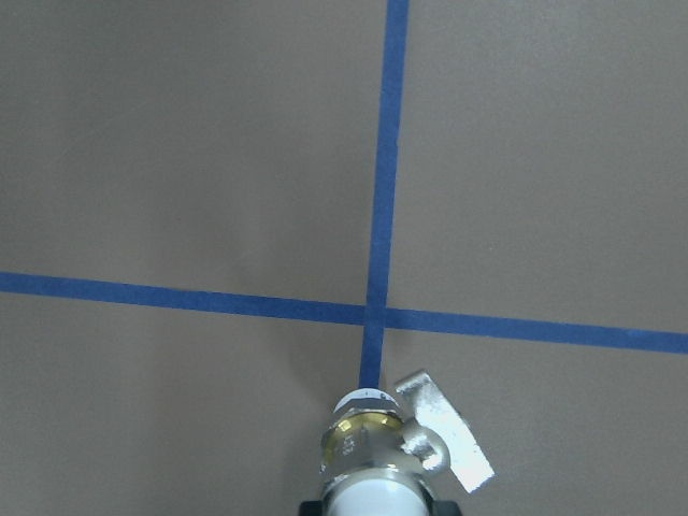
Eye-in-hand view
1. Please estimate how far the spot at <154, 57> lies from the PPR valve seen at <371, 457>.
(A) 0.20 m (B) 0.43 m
A
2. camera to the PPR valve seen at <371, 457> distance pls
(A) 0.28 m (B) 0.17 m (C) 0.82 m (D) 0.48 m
B
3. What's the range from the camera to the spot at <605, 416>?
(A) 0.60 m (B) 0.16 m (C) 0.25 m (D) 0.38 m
C
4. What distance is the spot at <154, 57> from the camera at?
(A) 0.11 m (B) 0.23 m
B
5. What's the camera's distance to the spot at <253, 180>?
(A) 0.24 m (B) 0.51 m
A
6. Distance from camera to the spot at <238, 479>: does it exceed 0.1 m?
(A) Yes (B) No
A
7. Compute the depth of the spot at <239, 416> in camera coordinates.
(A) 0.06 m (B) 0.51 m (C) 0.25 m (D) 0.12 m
C
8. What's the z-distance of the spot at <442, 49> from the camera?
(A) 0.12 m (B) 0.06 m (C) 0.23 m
C
